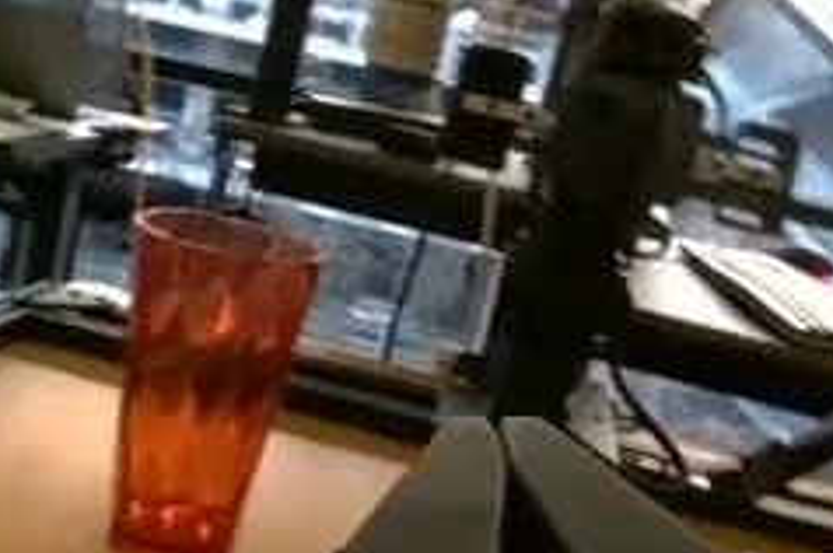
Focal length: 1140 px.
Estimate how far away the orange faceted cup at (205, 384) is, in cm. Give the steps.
Physical size ≈ 7.5 cm
Edge pixels: (124, 378), (284, 391)
Apparent size = √((284 − 124)² + (391 − 378)²) = 161 px
Depth = focal length × physical size ÷ apparent size = 1140 × 7.5 ÷ 161 = 53.1 cm
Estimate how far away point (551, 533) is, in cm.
8.0
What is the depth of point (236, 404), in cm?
52.7
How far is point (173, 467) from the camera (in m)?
0.532
